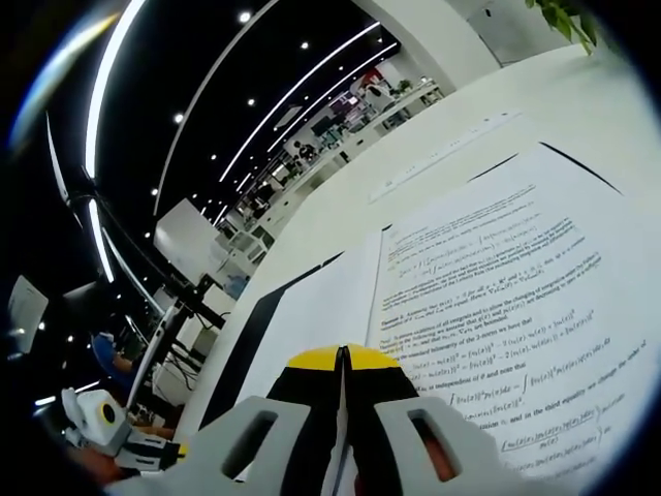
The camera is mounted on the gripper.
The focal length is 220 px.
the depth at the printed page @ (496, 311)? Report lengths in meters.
0.082m.
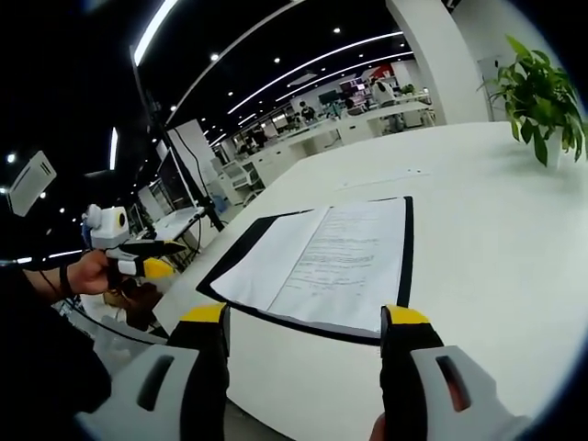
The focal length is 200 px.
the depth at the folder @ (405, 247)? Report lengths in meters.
0.275m.
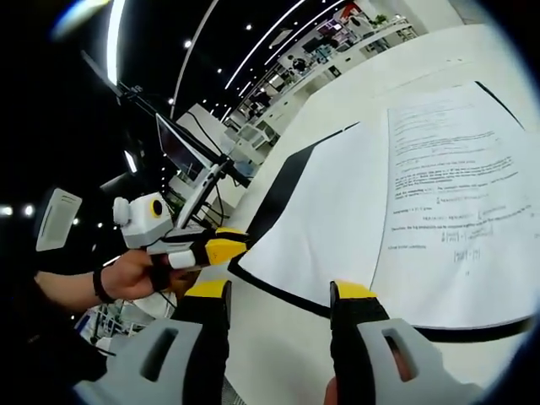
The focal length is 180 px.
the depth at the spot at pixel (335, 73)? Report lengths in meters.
4.339m.
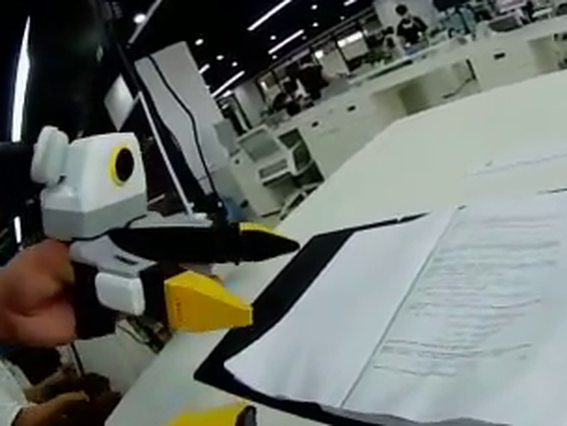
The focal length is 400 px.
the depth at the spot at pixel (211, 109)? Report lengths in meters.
4.936m.
